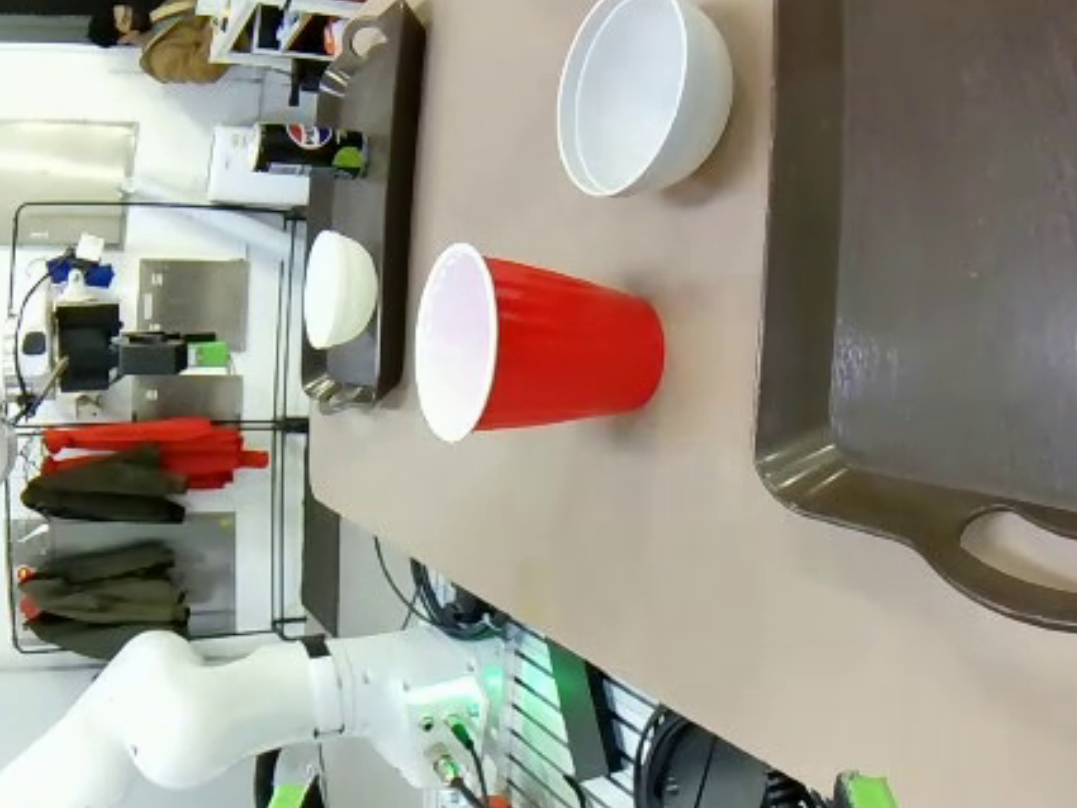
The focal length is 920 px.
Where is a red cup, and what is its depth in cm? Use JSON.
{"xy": [523, 345], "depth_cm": 41.4}
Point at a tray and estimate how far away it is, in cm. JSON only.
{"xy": [1065, 305], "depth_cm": 26.6}
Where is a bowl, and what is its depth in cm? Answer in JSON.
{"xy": [647, 79], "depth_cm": 45.6}
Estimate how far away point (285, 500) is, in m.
4.46
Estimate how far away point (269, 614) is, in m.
4.52
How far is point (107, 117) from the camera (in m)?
3.83
